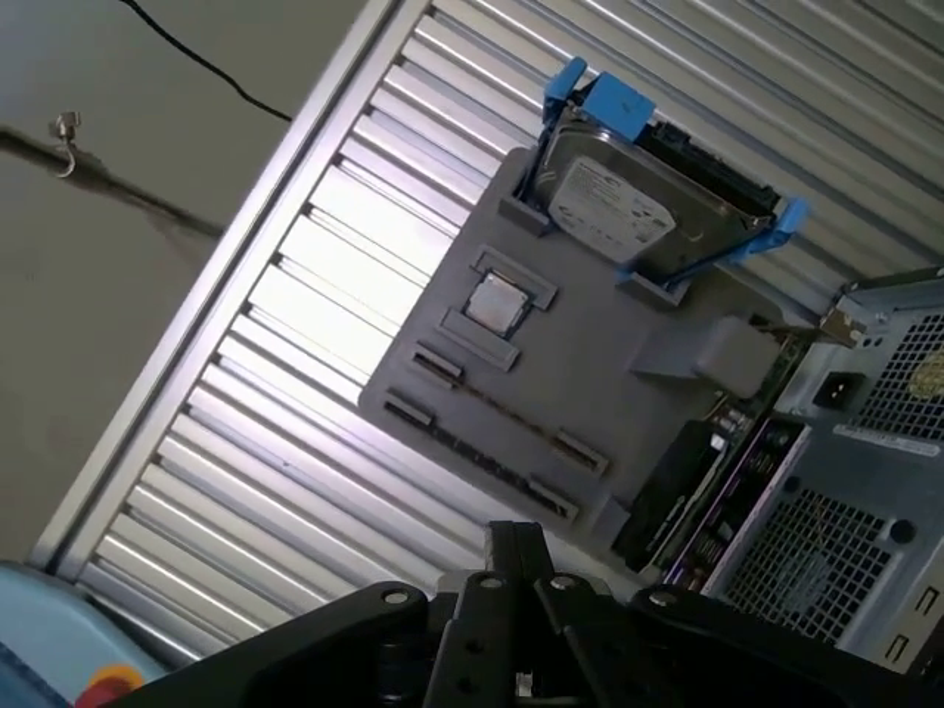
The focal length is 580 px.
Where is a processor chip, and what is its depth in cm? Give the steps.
Location: (496, 306)
Edge pixels: (475, 290), (520, 319)
Span in pixels = √((520 − 475)² + (319 − 290)²) = 54 px
Physical span ≈ 3.4 cm
Depth = focal length × physical span / span in pixels = 580 × 3.4 / 54 = 36.5 cm
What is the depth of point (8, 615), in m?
0.360
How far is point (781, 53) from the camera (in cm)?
39.3
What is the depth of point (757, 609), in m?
0.294
